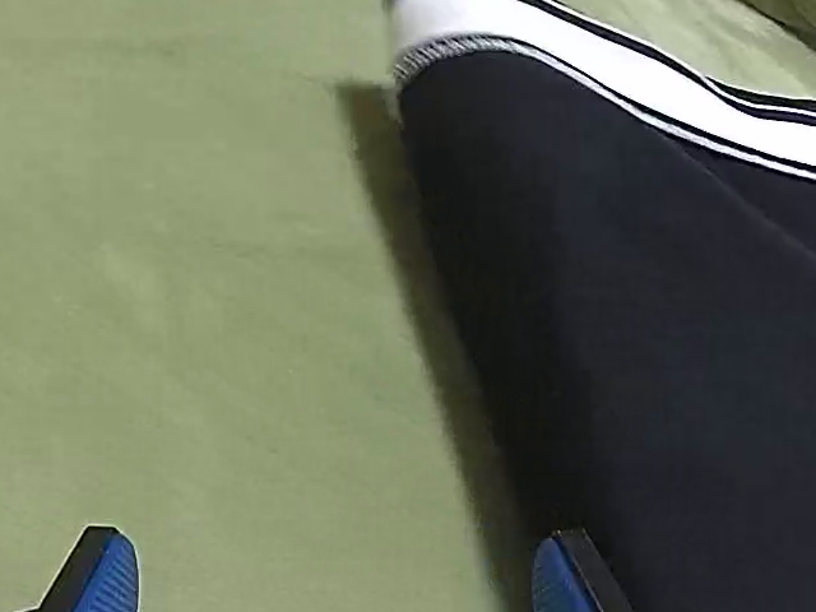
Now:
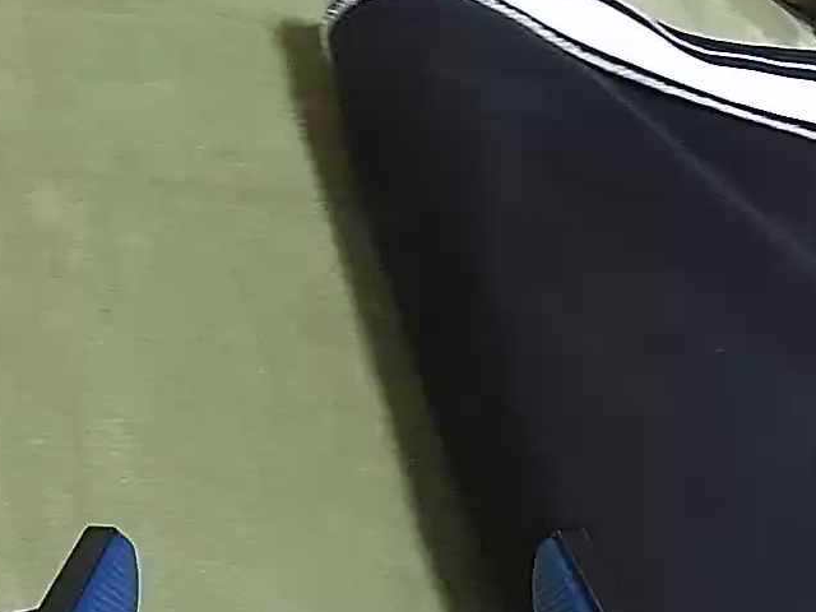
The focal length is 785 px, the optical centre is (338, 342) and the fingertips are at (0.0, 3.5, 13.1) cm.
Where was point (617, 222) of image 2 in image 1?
[673, 287]
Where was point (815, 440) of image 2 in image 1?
out of view
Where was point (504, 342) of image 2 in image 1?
[571, 406]
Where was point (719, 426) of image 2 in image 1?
[771, 482]
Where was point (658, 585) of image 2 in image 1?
out of view
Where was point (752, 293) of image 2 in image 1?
[800, 352]
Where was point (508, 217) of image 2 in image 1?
[572, 284]
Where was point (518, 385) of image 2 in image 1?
[584, 447]
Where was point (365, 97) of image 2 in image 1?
[434, 158]
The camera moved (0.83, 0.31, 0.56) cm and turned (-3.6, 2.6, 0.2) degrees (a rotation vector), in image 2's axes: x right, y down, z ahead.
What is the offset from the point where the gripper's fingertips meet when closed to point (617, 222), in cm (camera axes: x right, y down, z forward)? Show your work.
Match in image 1: (673, 287)
Lens distortion: too large to triangulate
Depth by eye ~ 22.2 cm
Right of the camera ~ 8.3 cm
Down from the camera ~ -3.6 cm
From the fingertips = (right, down, depth) - fingertips = (8.3, -3.6, 22.2) - (0.0, 3.5, 13.1) = (8.3, -7.1, 9.1) cm
If I closed now, would that point be between the fingertips? no
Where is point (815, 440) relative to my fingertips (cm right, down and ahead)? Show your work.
Match in image 1: out of view, so can't triangulate
Depth by eye ~ 21.9 cm
Right of the camera ~ 15.4 cm
Down from the camera ~ 3.2 cm
From the fingertips = (right, down, depth) - fingertips = (15.4, 3.2, 21.9) - (0.0, 3.5, 13.1) = (15.4, -0.3, 8.8) cm
If I closed now, would that point be between the fingertips? no
